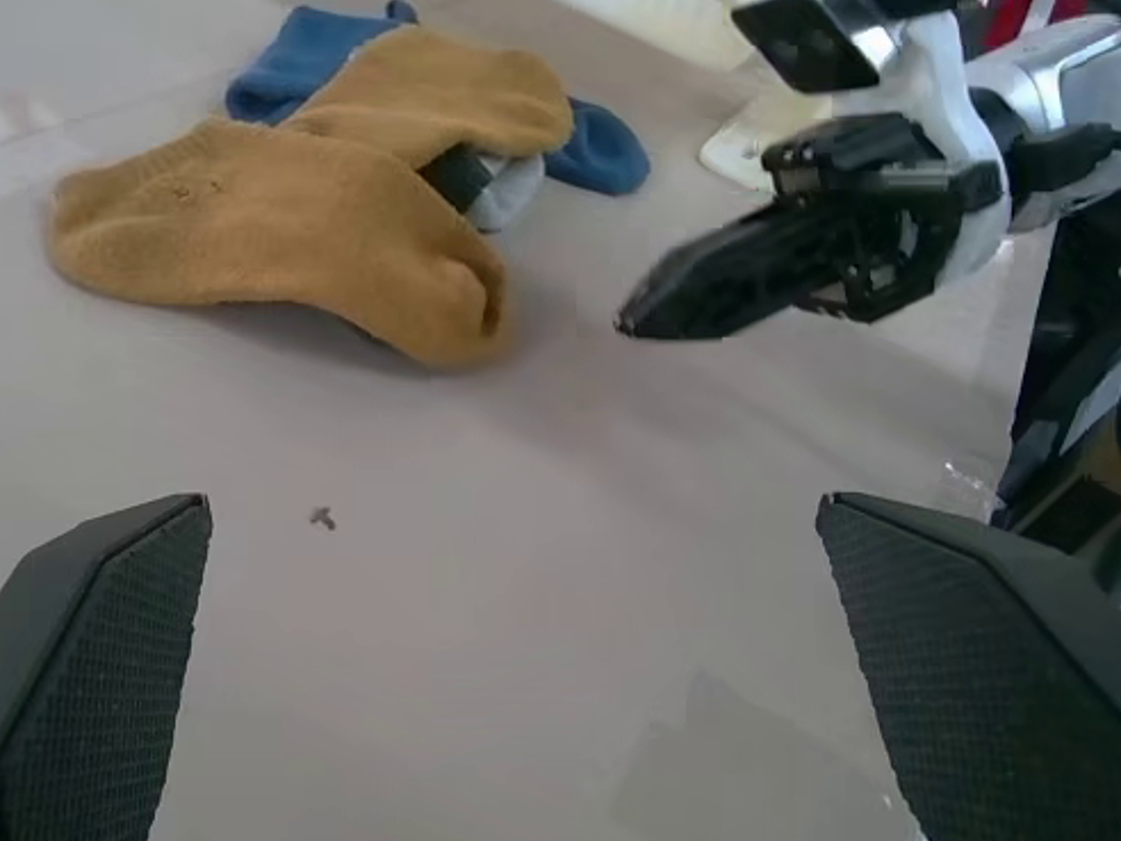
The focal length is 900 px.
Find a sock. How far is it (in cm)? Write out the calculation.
Pixel: (240, 213)
Endpoints: (65, 181), (504, 277)
Size in the image = √((504 − 65)² + (277 − 181)²) = 449 px
Real size ≈ 16.6 cm
Distance from the camera = focal length × real size / size in the image = 900 × 16.6 / 449 = 33.3 cm
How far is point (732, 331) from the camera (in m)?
0.294
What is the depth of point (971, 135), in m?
0.273
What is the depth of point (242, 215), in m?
0.317
